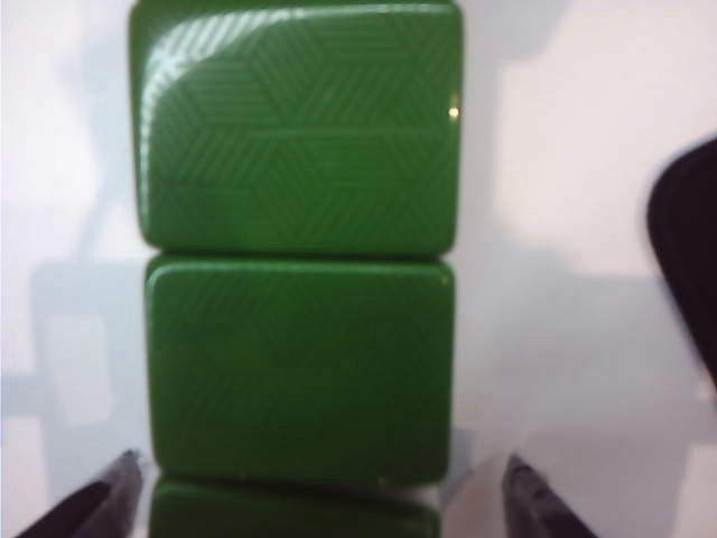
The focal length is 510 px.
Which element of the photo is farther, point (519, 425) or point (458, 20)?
point (519, 425)

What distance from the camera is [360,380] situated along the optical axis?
72 mm

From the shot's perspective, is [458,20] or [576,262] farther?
[576,262]

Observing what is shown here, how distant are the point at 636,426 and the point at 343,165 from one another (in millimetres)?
96

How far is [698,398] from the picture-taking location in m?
0.12

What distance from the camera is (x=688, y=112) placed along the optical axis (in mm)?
106

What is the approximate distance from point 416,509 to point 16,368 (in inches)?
4.02

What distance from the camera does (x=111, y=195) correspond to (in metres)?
0.11

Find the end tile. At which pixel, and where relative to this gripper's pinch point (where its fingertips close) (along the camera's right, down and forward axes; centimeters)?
(300, 371), offset (0.0, -2.4, -2.3)

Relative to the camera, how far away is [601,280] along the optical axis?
11.2cm

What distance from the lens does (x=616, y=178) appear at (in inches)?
4.28

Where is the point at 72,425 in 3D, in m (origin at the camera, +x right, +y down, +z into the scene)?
(-0.071, 0.037, 0.123)

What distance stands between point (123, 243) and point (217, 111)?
0.06 meters

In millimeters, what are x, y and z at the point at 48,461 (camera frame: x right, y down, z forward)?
(-78, 47, 125)

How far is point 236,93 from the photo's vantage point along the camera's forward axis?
6.6 centimetres

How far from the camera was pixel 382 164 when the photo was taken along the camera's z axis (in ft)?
0.22
